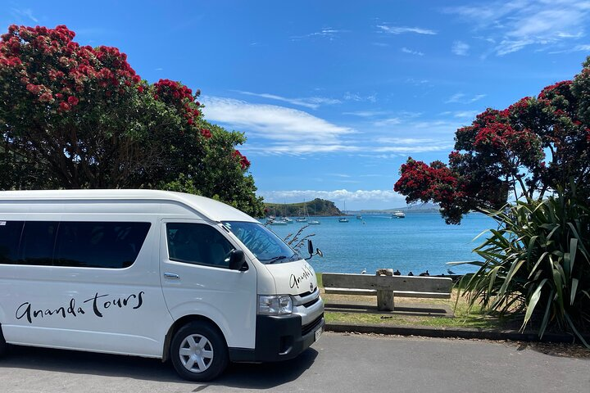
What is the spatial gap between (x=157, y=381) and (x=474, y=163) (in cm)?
1342

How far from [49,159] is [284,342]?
9.78 metres

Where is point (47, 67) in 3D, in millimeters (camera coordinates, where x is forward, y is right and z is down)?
(10117, -5795, -3017)

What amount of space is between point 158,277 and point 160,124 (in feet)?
22.1

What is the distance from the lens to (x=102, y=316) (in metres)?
5.39

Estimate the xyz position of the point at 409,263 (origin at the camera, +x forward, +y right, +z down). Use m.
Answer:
(28.44, 7.51, 4.39)

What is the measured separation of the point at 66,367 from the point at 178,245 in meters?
2.21

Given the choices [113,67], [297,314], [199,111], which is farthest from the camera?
[199,111]

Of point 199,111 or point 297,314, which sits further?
point 199,111

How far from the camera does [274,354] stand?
16.1 ft

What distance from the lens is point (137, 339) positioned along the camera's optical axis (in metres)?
5.25

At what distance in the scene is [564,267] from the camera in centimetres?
672

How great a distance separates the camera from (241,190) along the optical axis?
39.8ft

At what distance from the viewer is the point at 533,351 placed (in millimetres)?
6215

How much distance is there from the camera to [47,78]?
9867 mm

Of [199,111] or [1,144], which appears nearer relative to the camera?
[1,144]

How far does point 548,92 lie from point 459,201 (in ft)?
15.3

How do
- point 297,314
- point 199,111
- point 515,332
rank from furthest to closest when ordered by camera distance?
point 199,111 > point 515,332 > point 297,314

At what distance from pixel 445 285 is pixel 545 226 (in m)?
1.93

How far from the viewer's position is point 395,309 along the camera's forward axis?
850 centimetres

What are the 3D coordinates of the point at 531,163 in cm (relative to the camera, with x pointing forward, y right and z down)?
(1384, 756, -106)

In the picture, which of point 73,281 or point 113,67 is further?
point 113,67

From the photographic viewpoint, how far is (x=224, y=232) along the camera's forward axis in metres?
5.31
